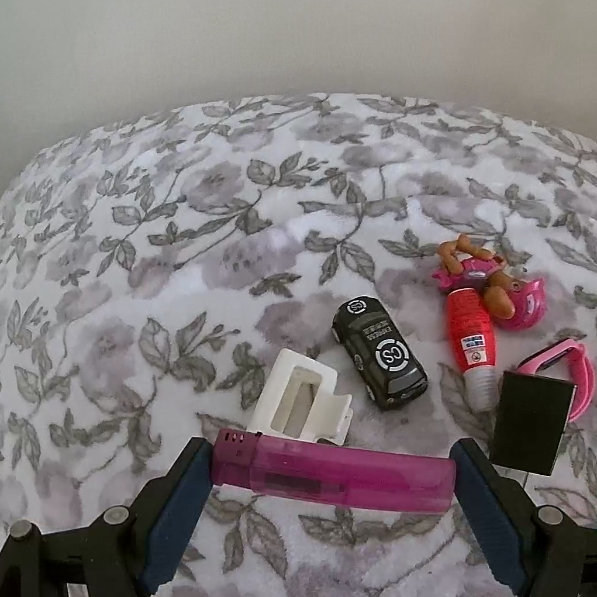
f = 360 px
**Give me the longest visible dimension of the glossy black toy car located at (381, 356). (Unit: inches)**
2.8 inches

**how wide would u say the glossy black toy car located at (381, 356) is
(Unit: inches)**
1.3 inches

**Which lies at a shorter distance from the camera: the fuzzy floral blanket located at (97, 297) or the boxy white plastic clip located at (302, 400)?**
the boxy white plastic clip

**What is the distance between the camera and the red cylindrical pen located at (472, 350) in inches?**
7.7 inches

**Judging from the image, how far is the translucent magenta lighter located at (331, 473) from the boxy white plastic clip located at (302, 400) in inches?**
3.4 inches

